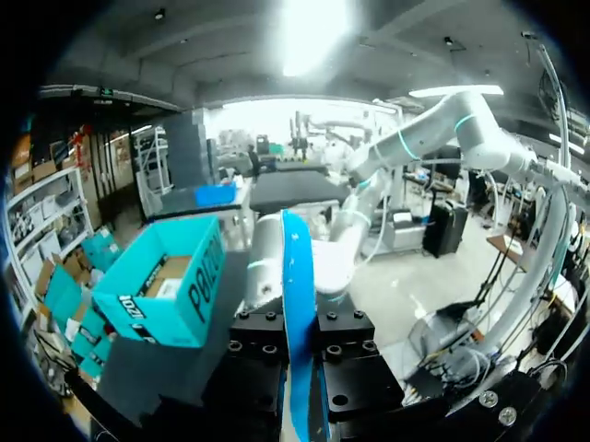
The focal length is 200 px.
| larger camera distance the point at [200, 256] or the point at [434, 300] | point at [434, 300] |
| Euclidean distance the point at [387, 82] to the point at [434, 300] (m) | 4.67 |
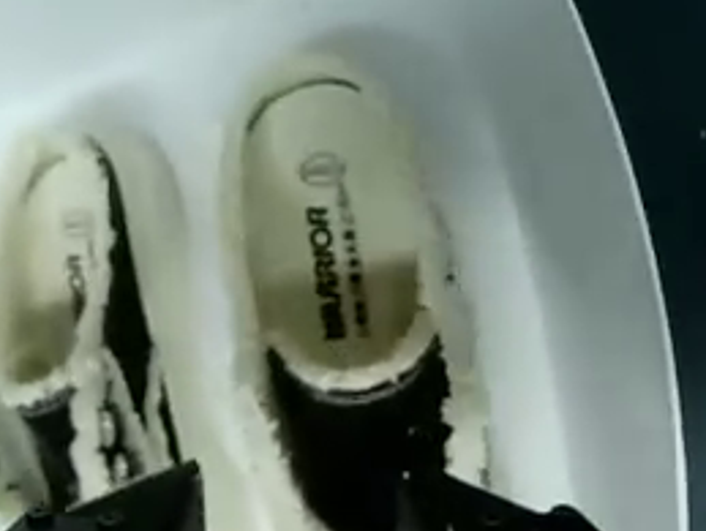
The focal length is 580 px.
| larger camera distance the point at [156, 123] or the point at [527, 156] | point at [156, 123] |
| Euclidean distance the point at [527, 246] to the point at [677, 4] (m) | 0.14 |
